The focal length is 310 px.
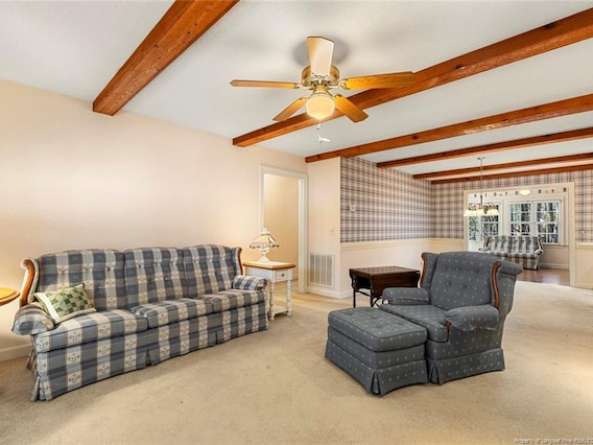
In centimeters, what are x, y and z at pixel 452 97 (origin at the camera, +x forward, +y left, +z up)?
(309, -154, 123)

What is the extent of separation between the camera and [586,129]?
4.02 metres

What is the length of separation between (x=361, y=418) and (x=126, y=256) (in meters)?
2.65

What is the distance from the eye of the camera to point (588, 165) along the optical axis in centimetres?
605

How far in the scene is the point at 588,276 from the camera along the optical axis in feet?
20.2

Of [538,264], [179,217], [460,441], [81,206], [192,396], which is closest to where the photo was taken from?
[460,441]

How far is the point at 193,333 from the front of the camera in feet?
9.78

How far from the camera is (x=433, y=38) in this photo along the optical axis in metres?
2.09

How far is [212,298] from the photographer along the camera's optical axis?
3.24 metres

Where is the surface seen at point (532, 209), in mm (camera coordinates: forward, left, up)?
(9073, -6838, 377)

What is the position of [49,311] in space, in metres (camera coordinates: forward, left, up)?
(2.39, 1.93, -0.70)

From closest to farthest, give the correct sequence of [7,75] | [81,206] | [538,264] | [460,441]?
[460,441], [7,75], [81,206], [538,264]

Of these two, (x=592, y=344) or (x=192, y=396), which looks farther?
(x=592, y=344)

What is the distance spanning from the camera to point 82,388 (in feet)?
7.61

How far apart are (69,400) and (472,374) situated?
3034 millimetres

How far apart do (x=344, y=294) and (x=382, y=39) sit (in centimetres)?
408

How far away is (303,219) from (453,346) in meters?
3.60

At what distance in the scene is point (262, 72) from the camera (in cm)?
255

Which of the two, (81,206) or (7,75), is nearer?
(7,75)

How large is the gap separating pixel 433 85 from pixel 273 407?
8.91 feet

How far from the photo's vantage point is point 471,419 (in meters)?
1.98

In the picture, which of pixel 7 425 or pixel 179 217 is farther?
pixel 179 217

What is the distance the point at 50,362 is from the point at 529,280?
336 inches
